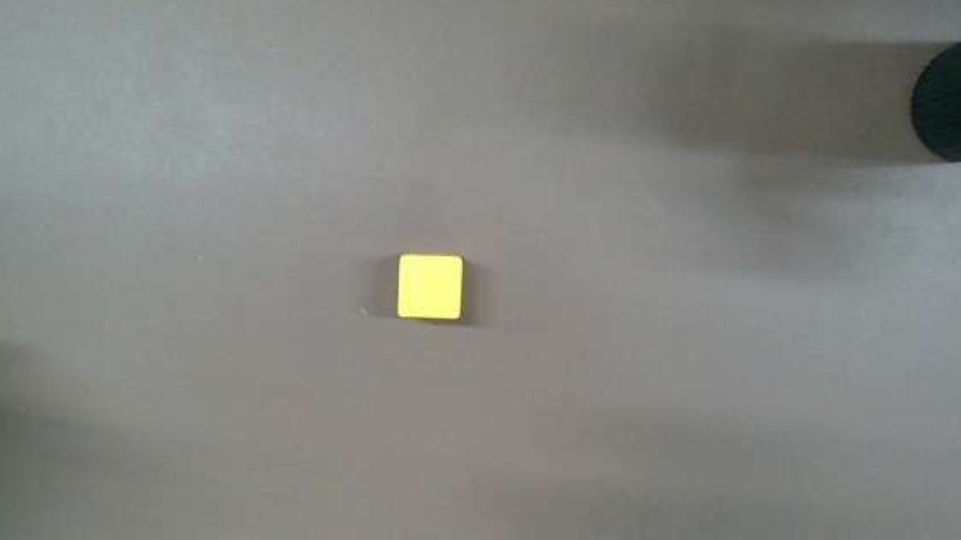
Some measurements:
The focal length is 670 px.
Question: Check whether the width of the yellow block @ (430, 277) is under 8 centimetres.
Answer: Yep

